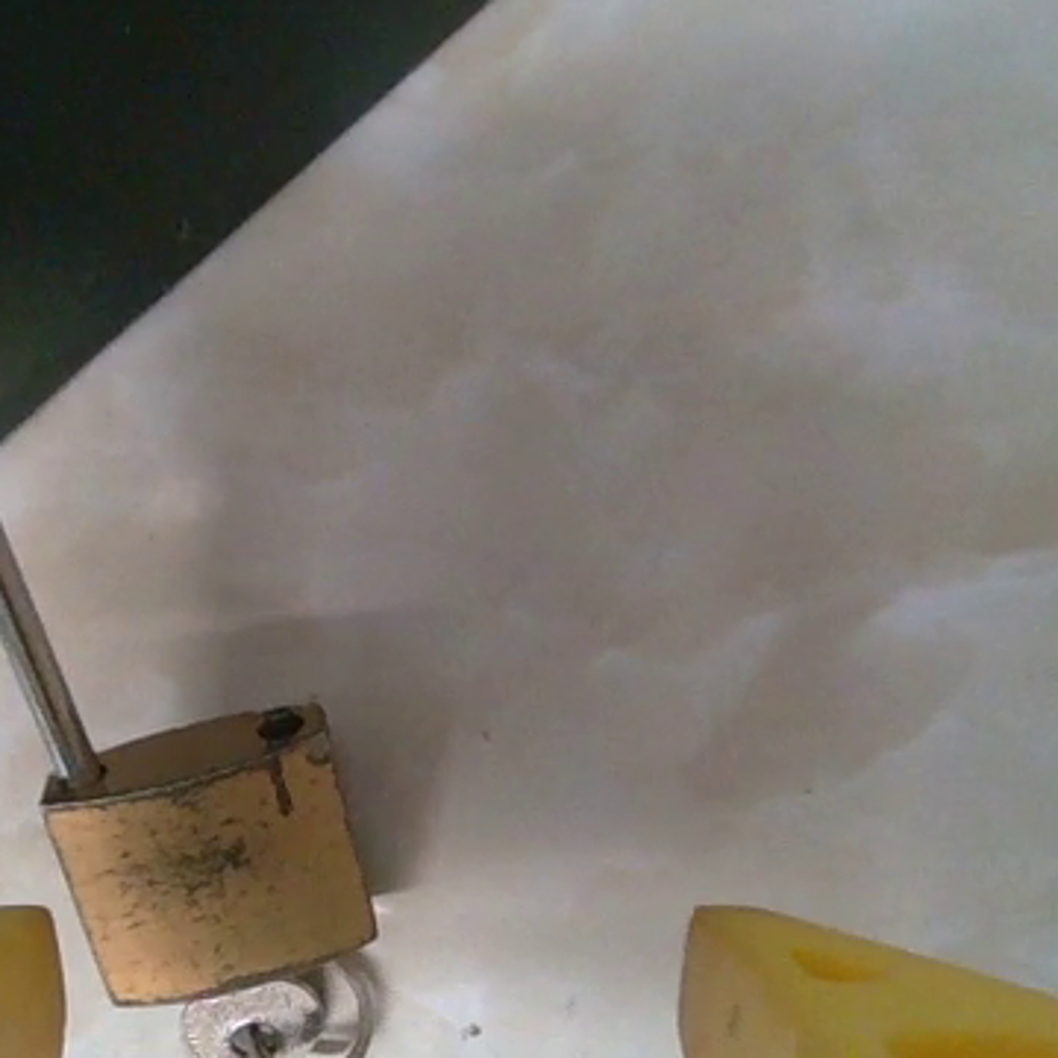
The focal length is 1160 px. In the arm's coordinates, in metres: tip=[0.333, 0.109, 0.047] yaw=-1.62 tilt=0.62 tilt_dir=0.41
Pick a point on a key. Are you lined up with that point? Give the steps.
Key: at (254, 1030)
Spot straight below the gripper: (470, 875)
Error right in the picture ≈ -0.026 m
Error up in the picture ≈ -0.019 m
Picture right, in the arm's axes = (cos(yaw), sin(yaw)) = (cos(-1.62), sin(-1.62)) = (-0.049, -0.999)
Picture up, in the arm's axes = (-sin(yaw), cos(yaw)) = (0.999, -0.049)
Move = error right × picture right + error up × picture up = -0.026 × (-0.049, -0.999) + (-0.019) × (0.999, -0.049) = (-0.018, 0.027) m
New position = tip + move = (0.333, 0.109) + (-0.018, 0.027) = (0.315, 0.136) m
Distance to move = √((-0.018)² + 0.027²) = 0.032 m
Lined up (within 0.02 m)? 0.032 ≥ 0.02, so no
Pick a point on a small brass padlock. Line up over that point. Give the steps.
Small brass padlock: at (213, 859)
Spot straight below the gripper: (470, 875)
Error right in the picture ≈ -0.022 m
Error up in the picture ≈ 0.004 m
Picture right, in the arm's axes = (cos(yaw), sin(yaw)) = (cos(-1.62), sin(-1.62)) = (-0.049, -0.999)
Picture up, in the arm's axes = (-sin(yaw), cos(yaw)) = (0.999, -0.049)
Move = error right × picture right + error up × picture up = -0.022 × (-0.049, -0.999) + 0.004 × (0.999, -0.049) = (0.005, 0.022) m
New position = tip + move = (0.333, 0.109) + (0.005, 0.022) = (0.338, 0.131) m
Distance to move = √(0.005² + 0.022²) = 0.023 m
Lined up before the move (within 0.02 m)? 0.023 ≥ 0.02, so no
